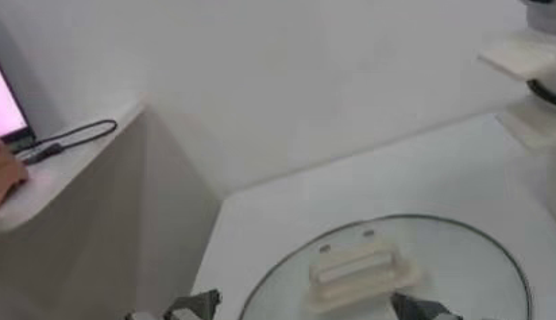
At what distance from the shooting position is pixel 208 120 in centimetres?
72.3

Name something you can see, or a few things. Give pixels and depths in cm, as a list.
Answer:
- cover [383,278]: 39.6 cm

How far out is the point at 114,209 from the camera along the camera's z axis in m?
0.798

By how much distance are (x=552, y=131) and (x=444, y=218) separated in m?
0.183

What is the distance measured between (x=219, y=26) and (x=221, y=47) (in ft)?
0.100

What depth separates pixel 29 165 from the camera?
565 millimetres

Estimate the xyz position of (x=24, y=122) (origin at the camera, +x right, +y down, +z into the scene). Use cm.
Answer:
(-38.3, -5.6, 68.4)

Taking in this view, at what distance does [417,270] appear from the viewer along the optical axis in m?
0.392

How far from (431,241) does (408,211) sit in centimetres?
7.1

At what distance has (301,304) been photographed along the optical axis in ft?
1.474

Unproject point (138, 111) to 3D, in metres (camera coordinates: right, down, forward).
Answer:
(-0.211, -0.073, 0.685)

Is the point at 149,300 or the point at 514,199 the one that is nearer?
the point at 514,199

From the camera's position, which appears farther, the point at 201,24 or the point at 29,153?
the point at 201,24

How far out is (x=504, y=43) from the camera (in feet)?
1.136

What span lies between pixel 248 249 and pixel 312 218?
0.310ft

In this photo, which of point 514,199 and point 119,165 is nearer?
point 514,199

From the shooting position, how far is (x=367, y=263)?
0.399 metres

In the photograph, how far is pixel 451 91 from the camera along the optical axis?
0.672 m
